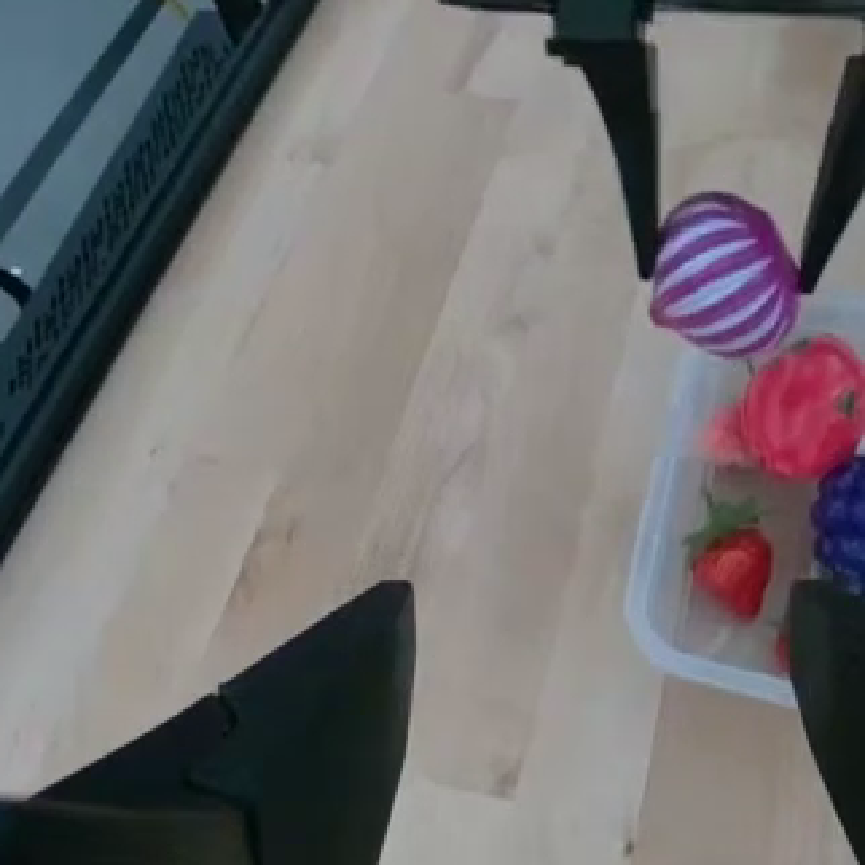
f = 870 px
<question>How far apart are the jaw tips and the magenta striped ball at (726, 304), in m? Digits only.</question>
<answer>0.181</answer>
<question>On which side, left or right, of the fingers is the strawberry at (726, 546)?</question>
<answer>right</answer>
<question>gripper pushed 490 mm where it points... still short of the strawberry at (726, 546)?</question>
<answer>no</answer>
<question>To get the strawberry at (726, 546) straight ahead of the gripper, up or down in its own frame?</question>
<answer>down</answer>
